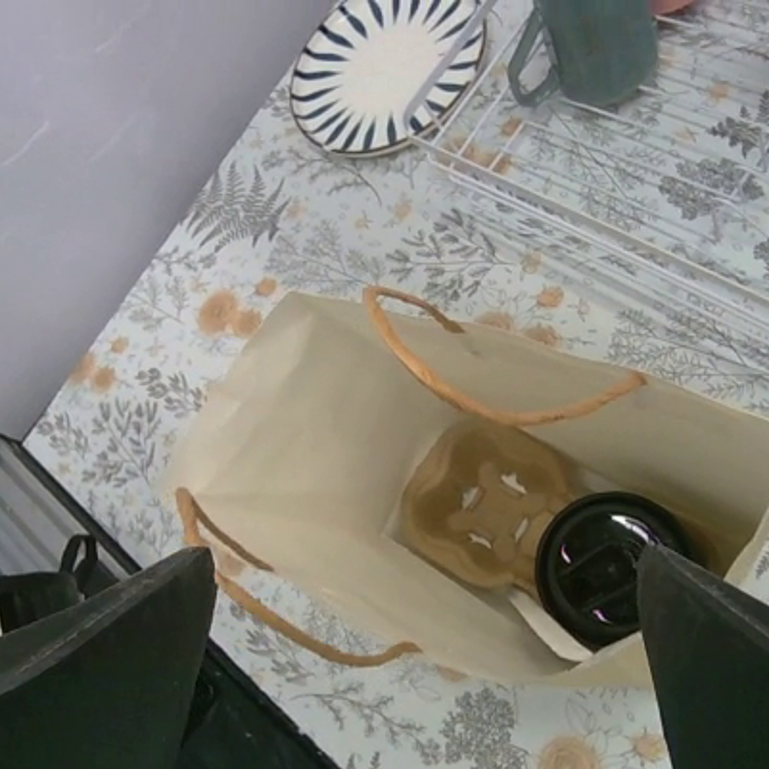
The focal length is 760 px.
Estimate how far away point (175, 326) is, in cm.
73.8
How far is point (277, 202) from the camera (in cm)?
73.3
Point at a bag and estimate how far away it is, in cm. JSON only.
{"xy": [300, 451], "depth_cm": 39.5}
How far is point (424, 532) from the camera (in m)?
0.54
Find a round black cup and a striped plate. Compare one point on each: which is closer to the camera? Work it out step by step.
Round black cup: pixel (589, 551), depth ~ 41.4 cm
Striped plate: pixel (363, 66), depth ~ 73.0 cm
Compare the depths: 41.4 < 73.0
Answer: round black cup
